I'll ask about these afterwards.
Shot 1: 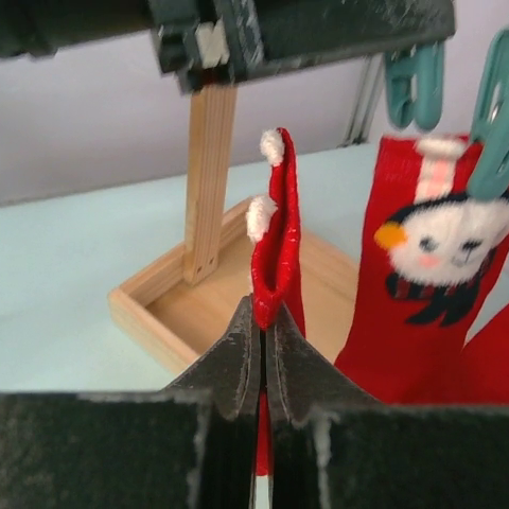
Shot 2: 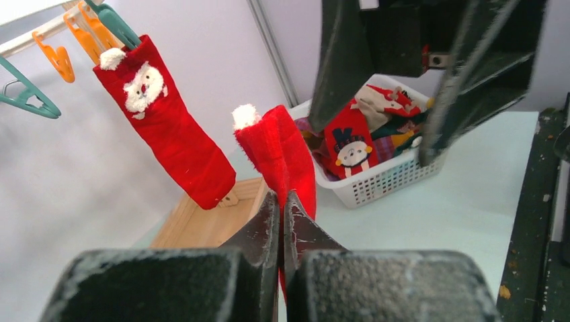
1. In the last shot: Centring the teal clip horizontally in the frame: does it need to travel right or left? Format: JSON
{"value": "right"}
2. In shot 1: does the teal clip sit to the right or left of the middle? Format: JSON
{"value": "right"}
